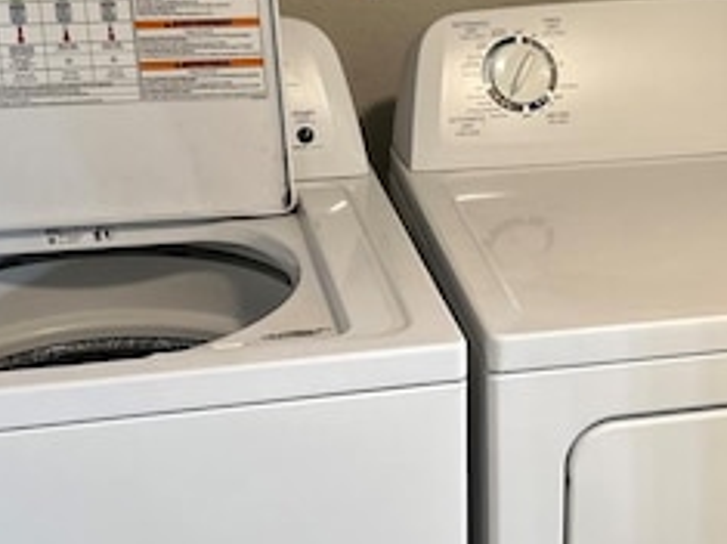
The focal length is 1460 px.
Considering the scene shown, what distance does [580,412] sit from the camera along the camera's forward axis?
55.8 inches

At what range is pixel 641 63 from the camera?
1940 mm

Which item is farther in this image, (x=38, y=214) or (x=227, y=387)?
(x=38, y=214)

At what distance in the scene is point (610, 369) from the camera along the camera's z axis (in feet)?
4.60

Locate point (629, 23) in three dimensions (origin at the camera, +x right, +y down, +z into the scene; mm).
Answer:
(356, -333, 1958)

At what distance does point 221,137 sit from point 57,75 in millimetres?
195

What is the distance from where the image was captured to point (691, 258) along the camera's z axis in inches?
61.8

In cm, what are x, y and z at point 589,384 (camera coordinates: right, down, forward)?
(22, 11, 141)

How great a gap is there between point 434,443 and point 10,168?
2.20 feet

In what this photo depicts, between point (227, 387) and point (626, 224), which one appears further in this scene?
point (626, 224)

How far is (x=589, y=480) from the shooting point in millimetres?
1441

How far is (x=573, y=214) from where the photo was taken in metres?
1.72

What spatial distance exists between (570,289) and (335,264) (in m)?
0.28

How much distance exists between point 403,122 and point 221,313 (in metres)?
0.34

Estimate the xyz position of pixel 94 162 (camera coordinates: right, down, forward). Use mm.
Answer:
(-311, -126, 1801)

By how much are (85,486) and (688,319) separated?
587 mm

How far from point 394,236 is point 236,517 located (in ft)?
1.40

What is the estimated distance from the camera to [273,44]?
1818 millimetres

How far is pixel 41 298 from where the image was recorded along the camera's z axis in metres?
1.88

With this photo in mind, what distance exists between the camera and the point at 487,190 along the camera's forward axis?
5.96ft

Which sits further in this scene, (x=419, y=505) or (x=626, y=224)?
(x=626, y=224)
